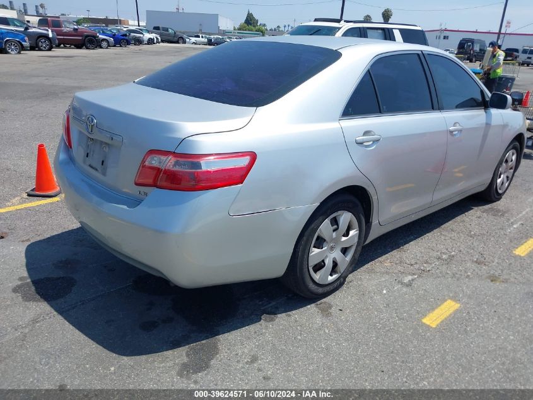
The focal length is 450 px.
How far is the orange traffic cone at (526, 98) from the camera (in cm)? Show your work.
Endpoints: (527, 90), (524, 107)
Physical span ≈ 32.7 cm
Apparent span = sqrt((527 - 524)^2 + (107 - 90)^2) = 17 px
Depth = focal length * physical span / apparent span = 450 * 32.7 / 17 = 865.6 cm
